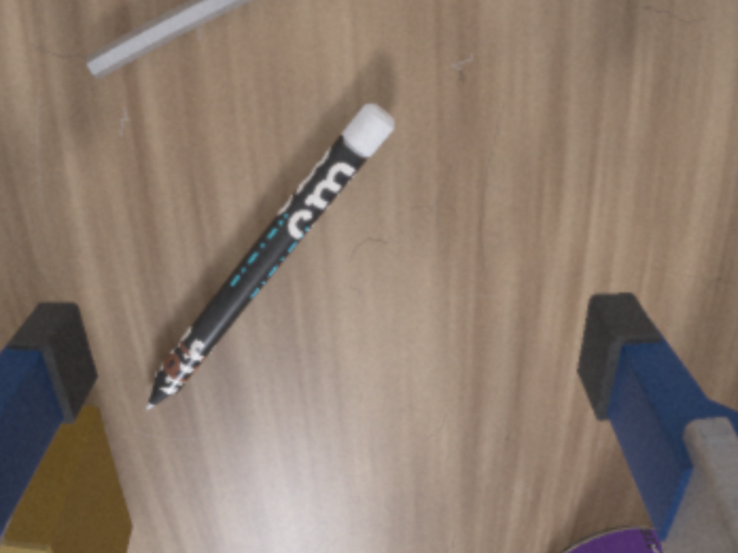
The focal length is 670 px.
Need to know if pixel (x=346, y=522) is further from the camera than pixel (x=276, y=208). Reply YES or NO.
YES
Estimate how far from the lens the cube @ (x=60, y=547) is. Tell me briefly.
Around 0.128 meters.
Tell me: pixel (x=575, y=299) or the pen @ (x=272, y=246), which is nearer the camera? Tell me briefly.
Looks like the pen @ (x=272, y=246).
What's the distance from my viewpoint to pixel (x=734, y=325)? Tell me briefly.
0.166 meters, roughly.
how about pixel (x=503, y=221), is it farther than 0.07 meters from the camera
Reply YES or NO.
YES
